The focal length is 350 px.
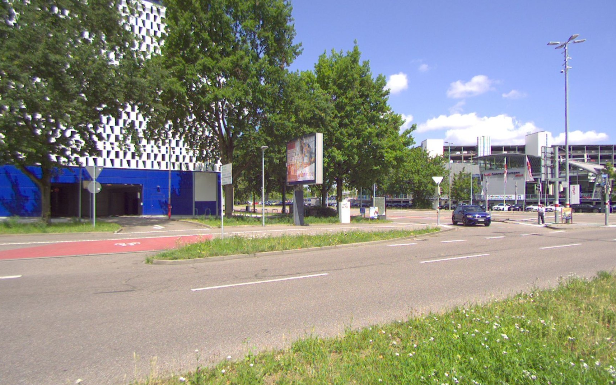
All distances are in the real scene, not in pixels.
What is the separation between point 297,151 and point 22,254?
1478 cm

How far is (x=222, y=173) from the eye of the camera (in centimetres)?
1298

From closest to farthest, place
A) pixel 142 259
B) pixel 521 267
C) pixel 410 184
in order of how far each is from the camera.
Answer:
pixel 521 267 < pixel 142 259 < pixel 410 184

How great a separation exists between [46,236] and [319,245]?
1145 cm

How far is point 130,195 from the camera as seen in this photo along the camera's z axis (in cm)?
4444

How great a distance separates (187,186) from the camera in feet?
124

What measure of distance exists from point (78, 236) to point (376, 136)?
23260 mm

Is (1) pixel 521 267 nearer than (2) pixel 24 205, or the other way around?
(1) pixel 521 267

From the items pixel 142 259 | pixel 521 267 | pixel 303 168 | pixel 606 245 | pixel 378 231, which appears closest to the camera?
pixel 521 267

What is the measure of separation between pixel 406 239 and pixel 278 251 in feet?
19.8

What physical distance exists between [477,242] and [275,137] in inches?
627

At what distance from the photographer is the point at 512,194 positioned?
75.7m

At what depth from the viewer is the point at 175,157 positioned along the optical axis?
44.7m

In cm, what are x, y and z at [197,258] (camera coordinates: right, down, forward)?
(-310, 177, 980)

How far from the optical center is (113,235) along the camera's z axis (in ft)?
48.9

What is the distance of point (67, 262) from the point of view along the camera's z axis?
8.96m

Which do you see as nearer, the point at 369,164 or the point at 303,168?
the point at 303,168

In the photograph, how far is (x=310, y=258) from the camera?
9.47 metres

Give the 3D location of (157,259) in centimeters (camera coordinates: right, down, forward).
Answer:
(-414, 177, 961)

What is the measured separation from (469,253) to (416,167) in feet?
218

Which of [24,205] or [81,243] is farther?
[24,205]

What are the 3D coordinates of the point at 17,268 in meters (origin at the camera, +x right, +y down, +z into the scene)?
(-6.89, 1.74, 8.18)

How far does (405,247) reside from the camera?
1175 cm
